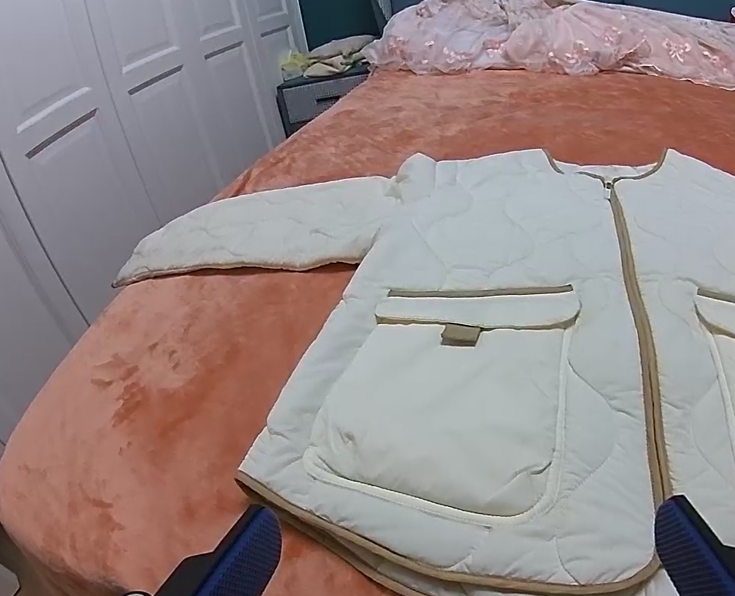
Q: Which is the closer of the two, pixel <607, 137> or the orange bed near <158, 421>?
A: the orange bed near <158, 421>
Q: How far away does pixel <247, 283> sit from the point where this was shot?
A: around 51.4 centimeters
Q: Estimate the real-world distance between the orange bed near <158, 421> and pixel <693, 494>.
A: around 39.2 centimeters
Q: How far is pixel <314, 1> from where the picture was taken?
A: around 190.8 centimeters
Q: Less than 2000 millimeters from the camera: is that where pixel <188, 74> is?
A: yes
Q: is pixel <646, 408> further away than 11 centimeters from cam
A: yes
